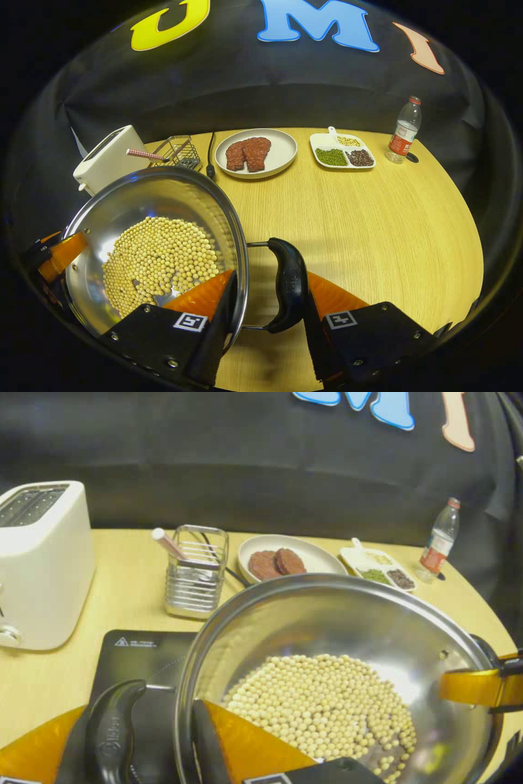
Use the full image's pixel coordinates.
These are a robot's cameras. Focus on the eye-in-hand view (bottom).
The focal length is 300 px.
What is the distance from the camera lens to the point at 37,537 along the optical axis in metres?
0.217

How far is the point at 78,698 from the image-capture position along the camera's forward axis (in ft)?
0.841

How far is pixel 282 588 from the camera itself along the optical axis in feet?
0.786

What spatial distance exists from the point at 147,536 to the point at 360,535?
0.558 metres

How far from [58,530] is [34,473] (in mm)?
347

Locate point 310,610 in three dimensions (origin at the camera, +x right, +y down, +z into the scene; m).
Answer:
(0.046, 0.023, 0.267)

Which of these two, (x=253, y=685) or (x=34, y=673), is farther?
(x=34, y=673)

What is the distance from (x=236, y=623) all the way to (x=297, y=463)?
0.524m

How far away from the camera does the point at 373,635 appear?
28.6 cm

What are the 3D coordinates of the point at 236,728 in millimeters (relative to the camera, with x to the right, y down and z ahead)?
(-6, 70, 118)

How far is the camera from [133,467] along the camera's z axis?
0.498 meters

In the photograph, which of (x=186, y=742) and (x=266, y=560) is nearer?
(x=186, y=742)

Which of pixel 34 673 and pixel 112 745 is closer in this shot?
pixel 112 745

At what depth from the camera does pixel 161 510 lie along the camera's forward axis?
58.7 cm

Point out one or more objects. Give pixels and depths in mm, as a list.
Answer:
- shiny steel pot (331, 629): 280 mm
- black induction cooktop (137, 656): 274 mm

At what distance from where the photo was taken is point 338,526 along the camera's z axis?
740 mm

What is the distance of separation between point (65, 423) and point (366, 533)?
78.2cm

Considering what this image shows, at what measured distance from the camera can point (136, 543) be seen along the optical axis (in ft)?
1.811
